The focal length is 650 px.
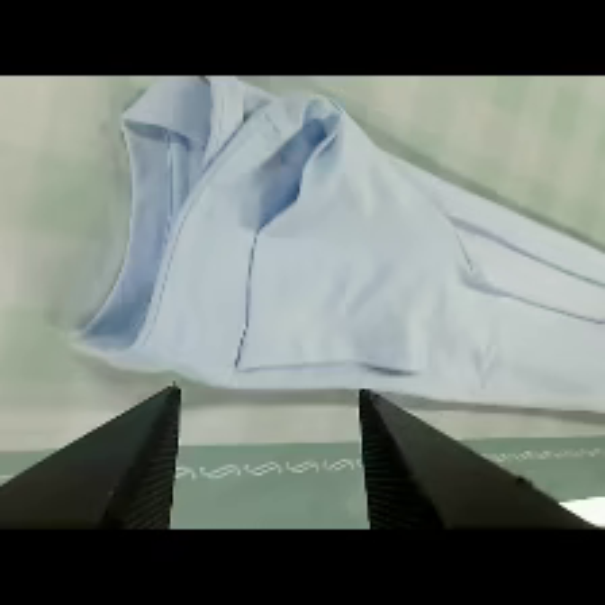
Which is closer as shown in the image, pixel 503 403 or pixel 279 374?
pixel 279 374

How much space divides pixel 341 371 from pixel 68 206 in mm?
220

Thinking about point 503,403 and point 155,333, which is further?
point 503,403

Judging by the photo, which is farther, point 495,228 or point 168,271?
point 495,228

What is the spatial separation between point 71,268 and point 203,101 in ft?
0.368

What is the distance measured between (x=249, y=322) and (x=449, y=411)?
22.2cm

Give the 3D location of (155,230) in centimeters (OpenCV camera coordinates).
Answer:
(-6.8, -4.4, 34.7)

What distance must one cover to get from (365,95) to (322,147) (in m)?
0.049

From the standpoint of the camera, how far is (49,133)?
304 mm

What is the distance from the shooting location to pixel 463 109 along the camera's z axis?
46.3cm

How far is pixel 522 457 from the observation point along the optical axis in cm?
61.4

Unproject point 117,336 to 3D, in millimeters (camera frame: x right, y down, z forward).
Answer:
(-89, 13, 350)

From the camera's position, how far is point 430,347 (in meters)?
0.502

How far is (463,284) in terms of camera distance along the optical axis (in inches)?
19.98

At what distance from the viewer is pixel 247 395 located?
0.411 meters

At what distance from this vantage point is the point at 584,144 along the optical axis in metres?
0.560

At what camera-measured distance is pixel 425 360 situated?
502 mm

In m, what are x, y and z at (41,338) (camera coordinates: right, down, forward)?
(-0.121, 0.013, 0.328)

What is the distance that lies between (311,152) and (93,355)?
176 millimetres

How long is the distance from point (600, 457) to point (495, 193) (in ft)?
1.193

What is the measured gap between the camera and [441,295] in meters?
0.493
